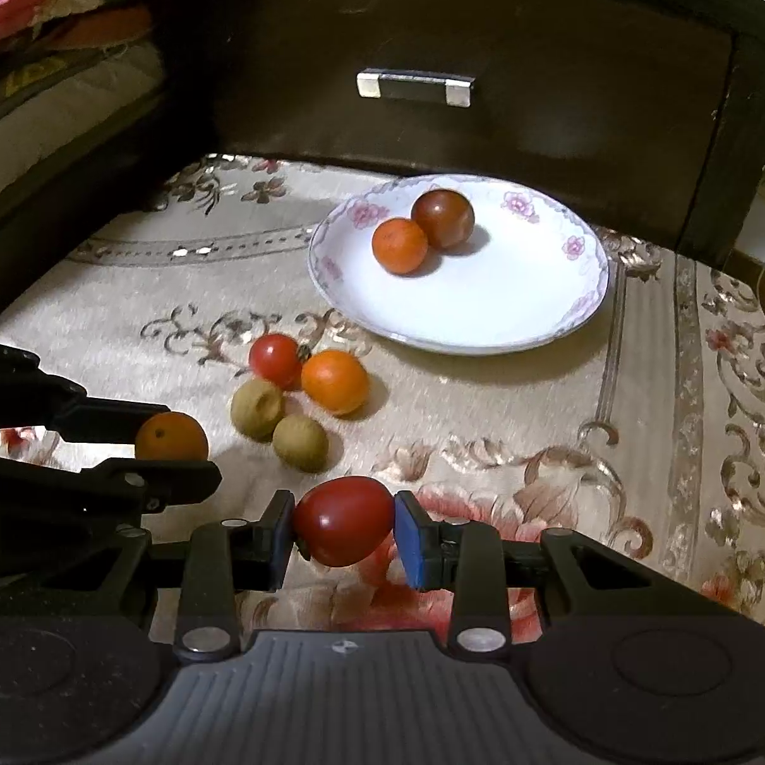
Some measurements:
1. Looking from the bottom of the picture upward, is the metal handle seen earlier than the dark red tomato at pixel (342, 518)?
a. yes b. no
b
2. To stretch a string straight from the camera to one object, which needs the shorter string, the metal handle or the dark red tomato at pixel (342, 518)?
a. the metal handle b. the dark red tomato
b
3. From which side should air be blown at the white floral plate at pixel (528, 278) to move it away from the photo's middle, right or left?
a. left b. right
a
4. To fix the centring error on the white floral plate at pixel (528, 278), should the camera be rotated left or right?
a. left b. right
b
